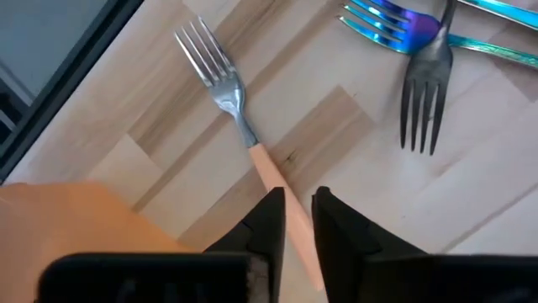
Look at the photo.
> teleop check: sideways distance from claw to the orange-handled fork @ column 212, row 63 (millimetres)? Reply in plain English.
Centering the tool tip on the orange-handled fork @ column 212, row 63 calls for a sideways translation of 52 millimetres to the left.
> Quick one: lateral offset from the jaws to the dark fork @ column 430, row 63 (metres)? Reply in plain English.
The lateral offset of the dark fork @ column 430, row 63 from the gripper fingertips is 0.088 metres to the right.
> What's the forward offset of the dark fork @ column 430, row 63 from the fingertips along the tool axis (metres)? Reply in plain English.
Along the tool axis, the dark fork @ column 430, row 63 sits beyond the tool tip by 0.080 metres.
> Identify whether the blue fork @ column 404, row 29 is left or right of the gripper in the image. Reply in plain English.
To bring the tool in line with the blue fork @ column 404, row 29, nudge it right.
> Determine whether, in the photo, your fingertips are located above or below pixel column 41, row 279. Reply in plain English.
In the photo, the fingertips are above pixel column 41, row 279.
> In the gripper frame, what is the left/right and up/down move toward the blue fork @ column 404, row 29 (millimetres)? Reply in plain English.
To center the blue fork @ column 404, row 29 on the tool axis, the gripper moves 72 millimetres to the right and 68 millimetres up.
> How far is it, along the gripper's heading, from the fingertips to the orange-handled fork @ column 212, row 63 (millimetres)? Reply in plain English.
The orange-handled fork @ column 212, row 63 lies ahead of the gripper tips, along the gripper axis, by 104 millimetres.
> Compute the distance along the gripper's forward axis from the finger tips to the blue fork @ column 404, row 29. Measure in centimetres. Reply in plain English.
The gripper's remaining advance to be level with the blue fork @ column 404, row 29 is 8.7 centimetres.
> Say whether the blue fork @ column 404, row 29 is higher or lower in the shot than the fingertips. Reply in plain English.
In the shot, the blue fork @ column 404, row 29 appears higher than the fingertips.
